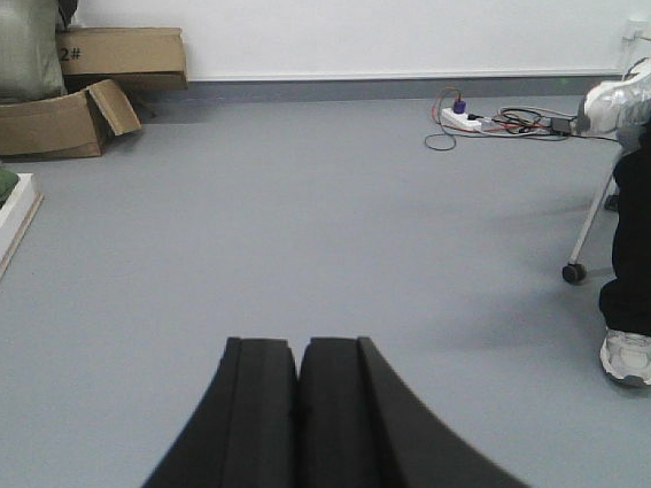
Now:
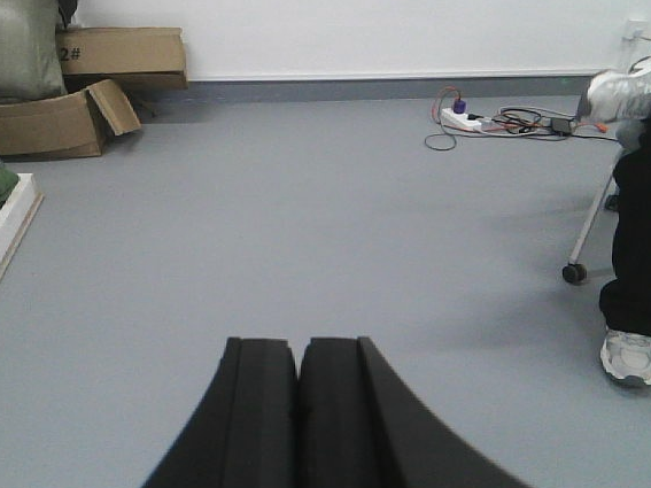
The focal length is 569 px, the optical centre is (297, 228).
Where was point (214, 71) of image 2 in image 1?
[214, 71]
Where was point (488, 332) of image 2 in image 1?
[488, 332]
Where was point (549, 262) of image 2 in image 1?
[549, 262]
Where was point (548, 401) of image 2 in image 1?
[547, 401]
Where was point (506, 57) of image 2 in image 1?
[506, 58]
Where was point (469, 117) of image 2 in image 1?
[468, 117]
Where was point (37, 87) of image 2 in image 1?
[37, 87]
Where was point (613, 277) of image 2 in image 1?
[613, 277]
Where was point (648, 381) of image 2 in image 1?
[647, 381]
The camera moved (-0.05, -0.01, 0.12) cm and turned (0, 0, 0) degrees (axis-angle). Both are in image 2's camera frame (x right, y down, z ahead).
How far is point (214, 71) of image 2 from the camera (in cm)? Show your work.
Match in image 1: (214, 71)
Lens distortion: small
Corrected for the turn = (214, 71) rotated by (0, 0, 0) degrees = (214, 71)
Shift in x = 214 - 214 = 0 px, too small to triangulate
Depth by eye: about 268.5 cm
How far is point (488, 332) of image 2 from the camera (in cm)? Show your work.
Match in image 1: (488, 332)
Lens distortion: small
Corrected for the turn = (488, 332) rotated by (0, 0, 0) degrees = (488, 332)
Shift in x = 488 - 488 = 0 px, too small to triangulate
Depth by eye: about 144.7 cm
